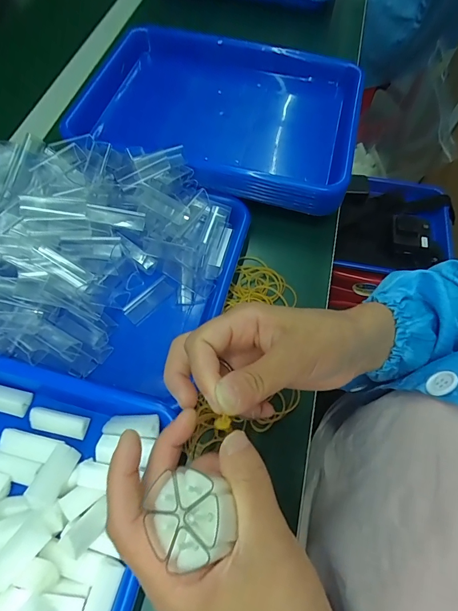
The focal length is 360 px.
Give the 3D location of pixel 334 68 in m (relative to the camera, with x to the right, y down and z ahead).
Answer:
(0.142, -0.319, 0.486)

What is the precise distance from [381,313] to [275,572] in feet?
0.570

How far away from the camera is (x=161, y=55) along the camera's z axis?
0.523 m

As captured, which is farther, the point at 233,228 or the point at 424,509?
the point at 233,228

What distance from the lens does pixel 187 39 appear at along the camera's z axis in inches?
19.88

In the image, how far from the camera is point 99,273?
35.7 cm

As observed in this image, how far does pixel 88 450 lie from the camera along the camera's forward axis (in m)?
0.301

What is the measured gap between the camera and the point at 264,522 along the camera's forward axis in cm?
17.0

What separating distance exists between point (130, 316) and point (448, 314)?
275 mm

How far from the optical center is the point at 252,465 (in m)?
0.180

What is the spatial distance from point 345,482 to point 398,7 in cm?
136.5

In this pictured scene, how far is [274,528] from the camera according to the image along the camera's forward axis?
170mm

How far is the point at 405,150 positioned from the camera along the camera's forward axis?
106.2 centimetres

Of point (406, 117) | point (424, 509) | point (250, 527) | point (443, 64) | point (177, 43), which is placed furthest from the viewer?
point (406, 117)

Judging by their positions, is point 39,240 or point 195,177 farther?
point 195,177

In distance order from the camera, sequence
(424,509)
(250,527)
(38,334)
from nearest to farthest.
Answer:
(250,527), (424,509), (38,334)

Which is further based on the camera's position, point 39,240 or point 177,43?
point 177,43

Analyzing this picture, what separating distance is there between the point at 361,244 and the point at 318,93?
1.041 feet

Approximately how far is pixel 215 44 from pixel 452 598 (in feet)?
2.023

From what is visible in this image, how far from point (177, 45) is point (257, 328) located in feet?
1.603

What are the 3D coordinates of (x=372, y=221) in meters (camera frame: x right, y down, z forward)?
(0.302, -0.176, 0.759)

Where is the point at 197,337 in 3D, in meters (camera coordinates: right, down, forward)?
(-0.018, 0.019, 0.210)

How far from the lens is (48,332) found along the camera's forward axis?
33.1cm
